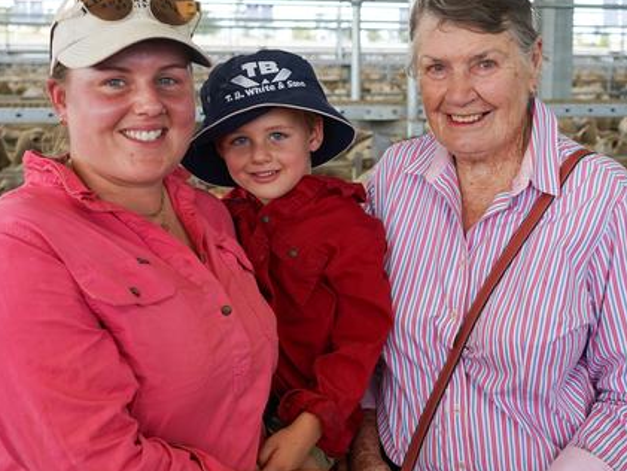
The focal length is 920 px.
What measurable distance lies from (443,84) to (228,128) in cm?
44

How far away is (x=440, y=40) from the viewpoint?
5.60ft

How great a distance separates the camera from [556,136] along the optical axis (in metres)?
1.76

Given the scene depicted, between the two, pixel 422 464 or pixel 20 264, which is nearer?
pixel 20 264

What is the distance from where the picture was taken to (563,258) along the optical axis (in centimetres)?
166

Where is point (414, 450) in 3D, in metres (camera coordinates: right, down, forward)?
(0.20, 0.42, 1.78)

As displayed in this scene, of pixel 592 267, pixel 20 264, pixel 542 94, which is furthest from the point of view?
pixel 542 94

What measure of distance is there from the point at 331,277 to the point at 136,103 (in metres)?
0.56

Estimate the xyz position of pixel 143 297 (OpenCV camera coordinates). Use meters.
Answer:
(-0.24, 0.09, 1.31)

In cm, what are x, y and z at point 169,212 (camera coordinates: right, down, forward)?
(-24, -4, 157)

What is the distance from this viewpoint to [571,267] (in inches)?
65.4

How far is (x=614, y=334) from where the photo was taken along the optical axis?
5.48 feet

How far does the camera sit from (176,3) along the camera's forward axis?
146cm

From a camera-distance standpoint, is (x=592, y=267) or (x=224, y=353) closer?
(x=224, y=353)

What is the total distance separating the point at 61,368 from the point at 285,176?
2.51 ft

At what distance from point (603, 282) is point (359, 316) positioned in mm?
464

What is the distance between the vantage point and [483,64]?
170 cm

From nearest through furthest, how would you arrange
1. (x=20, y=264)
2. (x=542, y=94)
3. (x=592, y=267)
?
(x=20, y=264) → (x=592, y=267) → (x=542, y=94)

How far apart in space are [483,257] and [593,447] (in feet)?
1.32

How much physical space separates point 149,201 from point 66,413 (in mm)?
414

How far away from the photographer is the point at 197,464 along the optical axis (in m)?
1.36

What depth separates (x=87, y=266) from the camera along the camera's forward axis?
128cm

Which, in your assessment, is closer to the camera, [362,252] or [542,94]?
[362,252]
